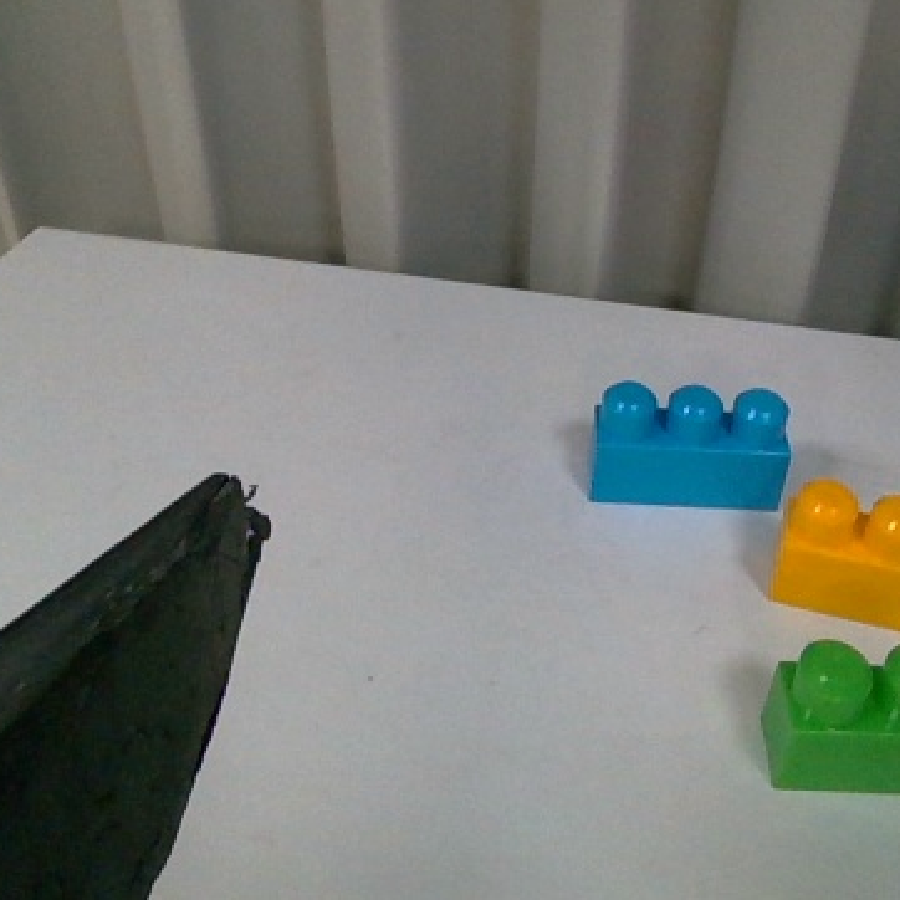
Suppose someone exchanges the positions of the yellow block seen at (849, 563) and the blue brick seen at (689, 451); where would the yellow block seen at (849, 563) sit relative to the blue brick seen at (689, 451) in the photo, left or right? Left
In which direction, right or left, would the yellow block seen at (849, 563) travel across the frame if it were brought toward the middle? Left
